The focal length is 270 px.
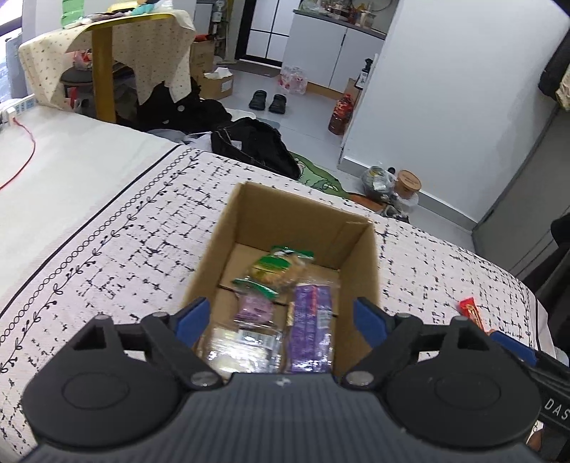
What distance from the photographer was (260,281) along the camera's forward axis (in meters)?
0.281

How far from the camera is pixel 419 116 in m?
1.070

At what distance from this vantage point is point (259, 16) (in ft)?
7.164

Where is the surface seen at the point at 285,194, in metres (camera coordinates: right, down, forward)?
(0.003, -0.046, 0.286)

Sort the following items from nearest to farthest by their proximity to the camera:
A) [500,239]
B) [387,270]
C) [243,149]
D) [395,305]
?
[395,305]
[387,270]
[243,149]
[500,239]

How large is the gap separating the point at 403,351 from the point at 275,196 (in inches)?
9.29

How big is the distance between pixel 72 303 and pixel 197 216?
0.705 ft

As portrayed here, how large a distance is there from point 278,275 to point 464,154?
1.329 m

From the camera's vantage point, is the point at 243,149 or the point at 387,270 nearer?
the point at 387,270

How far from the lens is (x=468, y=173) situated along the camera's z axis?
113.9 centimetres

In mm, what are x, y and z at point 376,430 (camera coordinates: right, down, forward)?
(19, 39, 41)

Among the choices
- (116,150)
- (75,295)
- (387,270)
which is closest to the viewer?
(75,295)

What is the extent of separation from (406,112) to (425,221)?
0.590m

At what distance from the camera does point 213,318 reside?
27.1cm

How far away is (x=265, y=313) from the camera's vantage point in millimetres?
258

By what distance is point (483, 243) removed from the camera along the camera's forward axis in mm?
1189

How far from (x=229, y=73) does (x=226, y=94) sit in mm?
174

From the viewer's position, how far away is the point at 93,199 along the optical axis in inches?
13.60

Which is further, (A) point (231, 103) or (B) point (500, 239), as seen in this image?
(A) point (231, 103)

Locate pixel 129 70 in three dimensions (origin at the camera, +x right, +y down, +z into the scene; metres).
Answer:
(-0.764, -0.838, 0.966)

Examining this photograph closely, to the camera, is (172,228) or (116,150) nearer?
(172,228)

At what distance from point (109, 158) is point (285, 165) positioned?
784mm

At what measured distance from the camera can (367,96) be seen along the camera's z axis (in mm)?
1107
